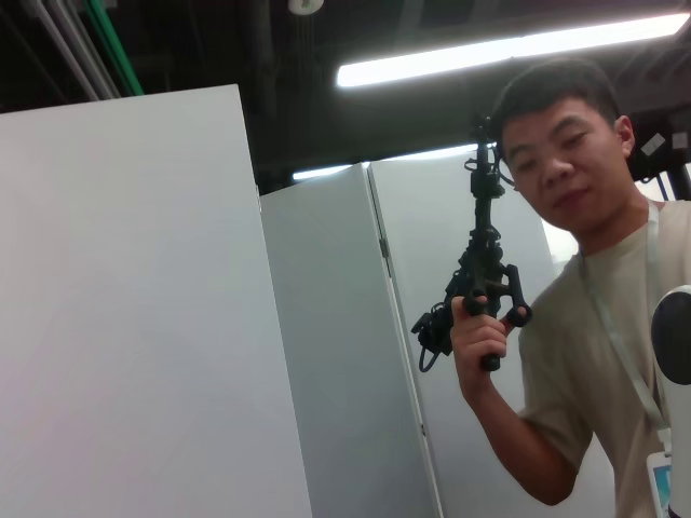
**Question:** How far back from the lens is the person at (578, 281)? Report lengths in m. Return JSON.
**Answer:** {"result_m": 0.94}

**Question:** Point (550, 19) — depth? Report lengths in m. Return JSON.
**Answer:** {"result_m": 4.73}

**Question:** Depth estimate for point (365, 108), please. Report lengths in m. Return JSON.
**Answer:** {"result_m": 5.32}

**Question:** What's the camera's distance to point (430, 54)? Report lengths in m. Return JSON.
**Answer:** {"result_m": 3.99}

